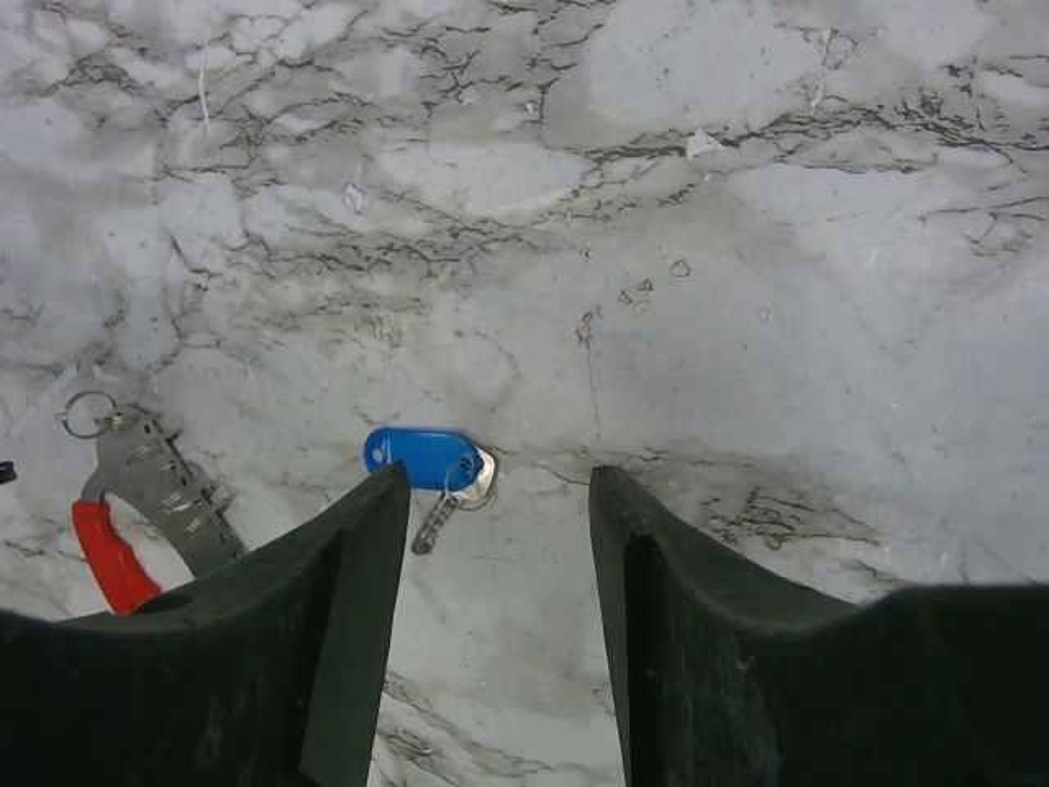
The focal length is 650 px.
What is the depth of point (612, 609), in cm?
12.0
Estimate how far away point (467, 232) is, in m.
0.222
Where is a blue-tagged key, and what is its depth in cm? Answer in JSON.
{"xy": [443, 459], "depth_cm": 23.3}
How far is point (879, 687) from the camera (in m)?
0.038
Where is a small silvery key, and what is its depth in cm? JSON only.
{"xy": [479, 491], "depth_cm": 23.5}
